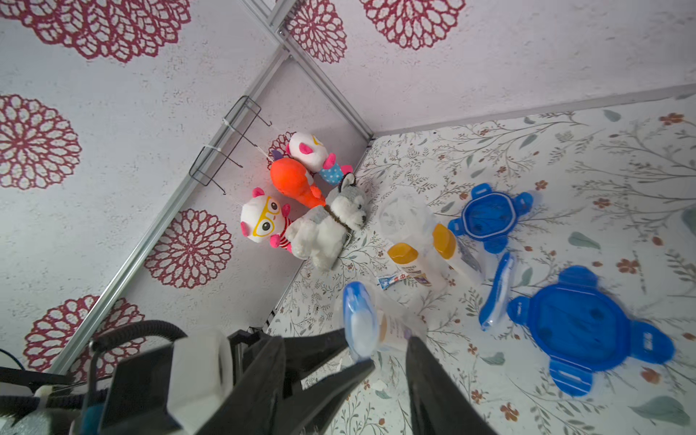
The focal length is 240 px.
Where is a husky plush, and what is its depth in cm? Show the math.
Pixel: (317, 234)
Opposite edges: (298, 257), (365, 197)
Span in the image = √((365 - 298)² + (257 - 197)²) = 90 px
Physical span ≈ 21.5 cm
Depth = focal length · physical span / span in the image = 240 · 21.5 / 90 = 57.3 cm
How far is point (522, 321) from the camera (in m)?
0.309
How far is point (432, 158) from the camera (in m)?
0.577
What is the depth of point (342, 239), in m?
0.632
